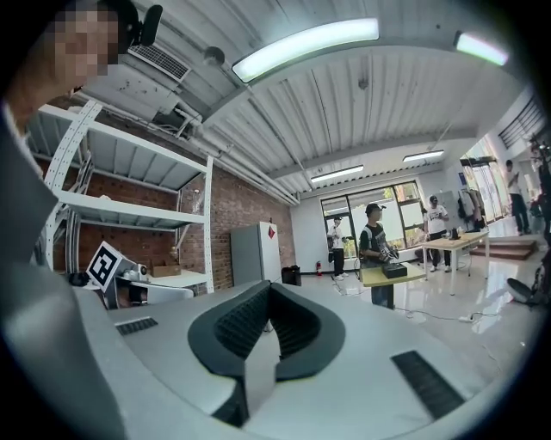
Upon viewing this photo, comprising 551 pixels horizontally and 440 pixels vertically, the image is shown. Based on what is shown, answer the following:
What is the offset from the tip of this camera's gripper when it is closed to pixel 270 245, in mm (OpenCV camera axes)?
(-19, 326, 1683)

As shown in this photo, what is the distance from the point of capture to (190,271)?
87.5 cm

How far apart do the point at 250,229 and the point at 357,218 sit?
12.524ft

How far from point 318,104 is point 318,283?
3.731m

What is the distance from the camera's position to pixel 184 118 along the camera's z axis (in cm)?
104.0

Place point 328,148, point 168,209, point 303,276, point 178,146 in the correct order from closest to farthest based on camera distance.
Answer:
point 168,209 < point 178,146 < point 328,148 < point 303,276

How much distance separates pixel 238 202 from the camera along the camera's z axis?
2.271 metres

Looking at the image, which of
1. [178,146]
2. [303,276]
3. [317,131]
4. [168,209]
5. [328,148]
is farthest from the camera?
[303,276]

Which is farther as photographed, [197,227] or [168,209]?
[197,227]

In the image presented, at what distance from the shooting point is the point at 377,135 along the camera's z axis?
1.804 metres

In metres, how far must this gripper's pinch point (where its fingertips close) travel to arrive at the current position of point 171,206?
1.575

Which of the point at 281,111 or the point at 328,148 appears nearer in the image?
the point at 281,111

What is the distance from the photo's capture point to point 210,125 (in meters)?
1.311

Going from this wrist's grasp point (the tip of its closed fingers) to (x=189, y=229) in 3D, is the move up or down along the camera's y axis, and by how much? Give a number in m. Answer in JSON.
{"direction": "down", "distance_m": 0.084}

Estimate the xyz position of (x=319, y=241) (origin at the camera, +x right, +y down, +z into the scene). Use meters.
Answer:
(1.557, 0.755, 4.124)

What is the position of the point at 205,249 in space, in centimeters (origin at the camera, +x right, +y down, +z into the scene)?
(-47.1, 22.1, 84.3)

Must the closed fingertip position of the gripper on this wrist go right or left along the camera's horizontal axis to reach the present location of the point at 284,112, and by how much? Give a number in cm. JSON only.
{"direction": "right", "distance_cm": 16.8}

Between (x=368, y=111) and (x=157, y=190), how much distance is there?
296.3cm

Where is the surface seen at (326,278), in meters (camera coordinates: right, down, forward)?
(1.549, 1.741, 3.381)

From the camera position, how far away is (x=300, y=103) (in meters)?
1.341

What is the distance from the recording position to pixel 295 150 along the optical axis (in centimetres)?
232.0

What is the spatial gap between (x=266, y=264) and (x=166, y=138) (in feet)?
6.585

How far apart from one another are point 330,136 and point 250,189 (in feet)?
6.018

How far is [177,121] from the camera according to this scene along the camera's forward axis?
1.095 meters

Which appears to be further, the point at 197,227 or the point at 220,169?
the point at 220,169

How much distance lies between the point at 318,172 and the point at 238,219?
92.63 inches

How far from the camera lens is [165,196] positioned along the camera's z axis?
3.837ft
